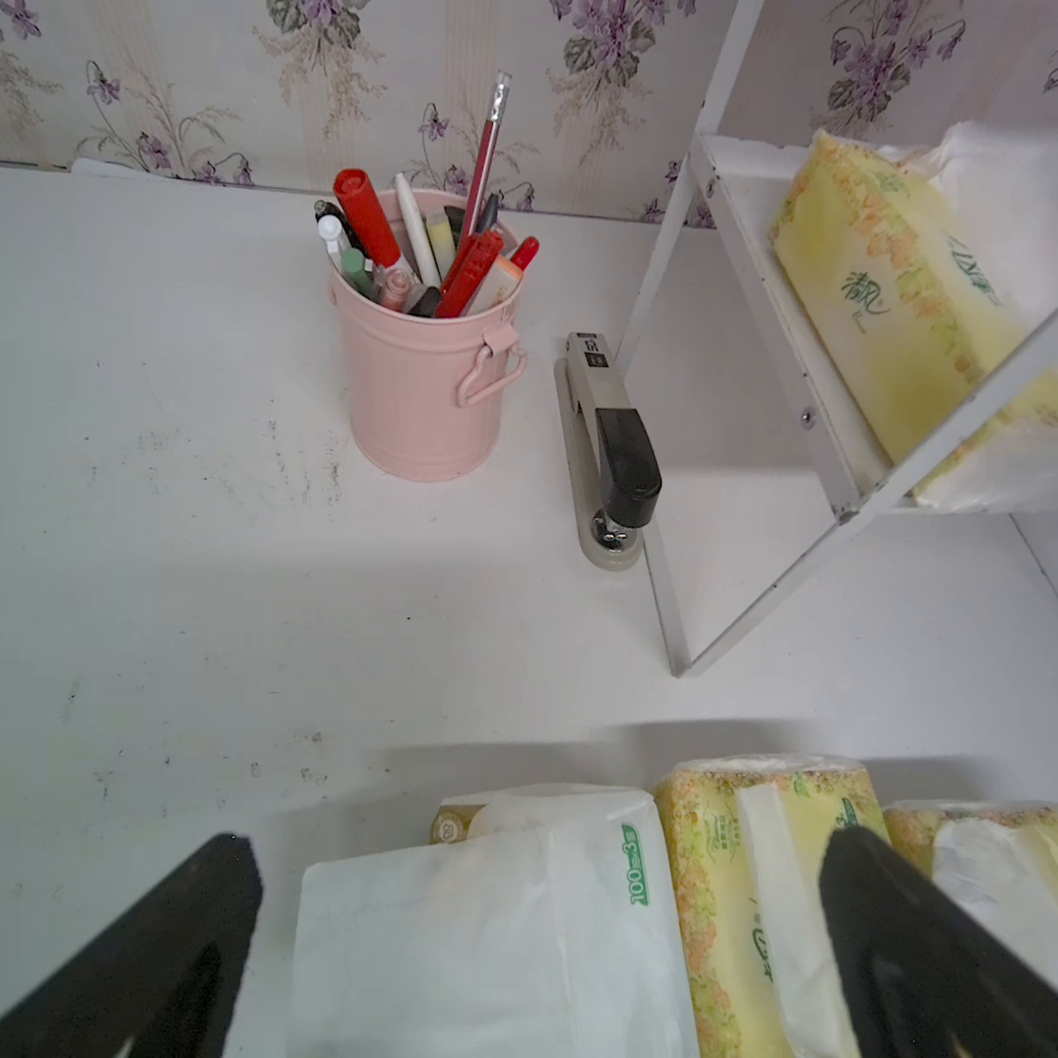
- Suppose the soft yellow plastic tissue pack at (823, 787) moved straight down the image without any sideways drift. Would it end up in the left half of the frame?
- No
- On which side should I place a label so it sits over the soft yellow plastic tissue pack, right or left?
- Right
